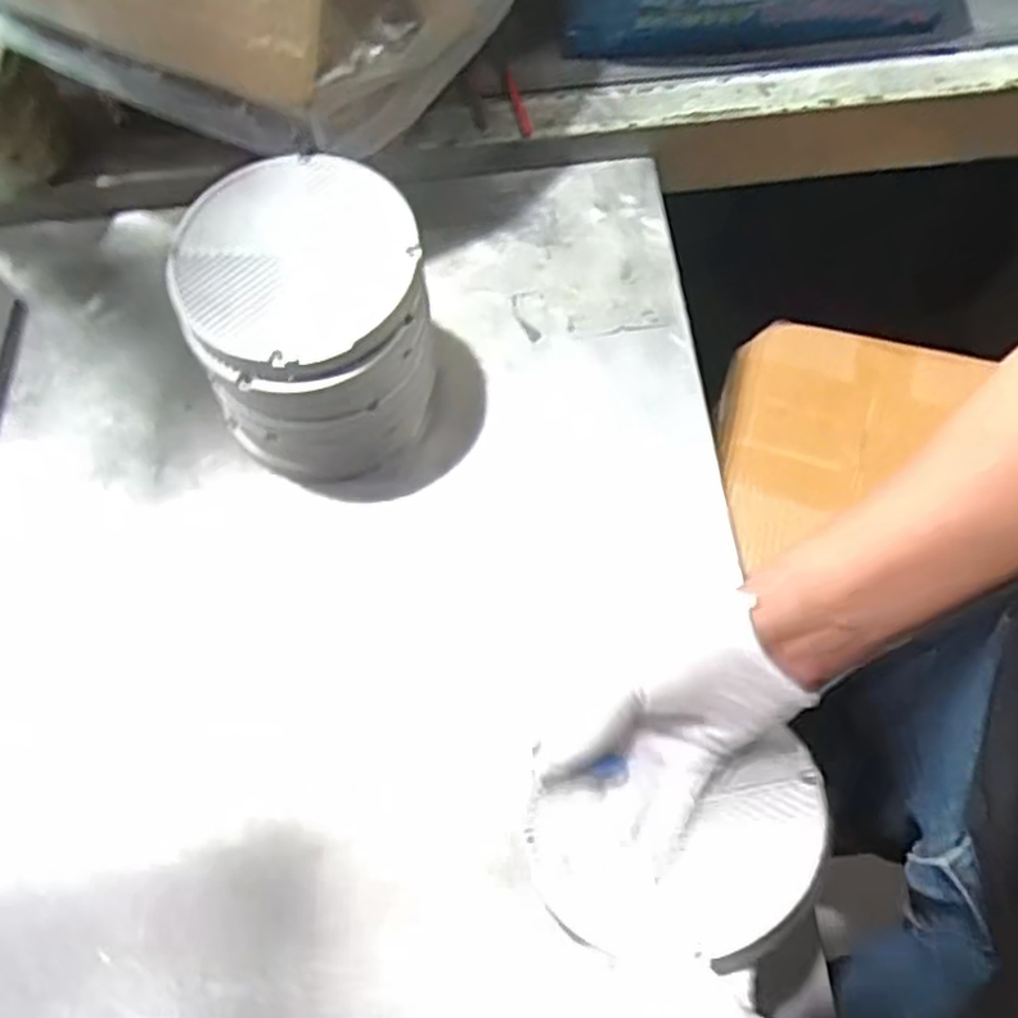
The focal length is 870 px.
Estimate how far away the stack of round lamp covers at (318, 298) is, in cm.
55.1
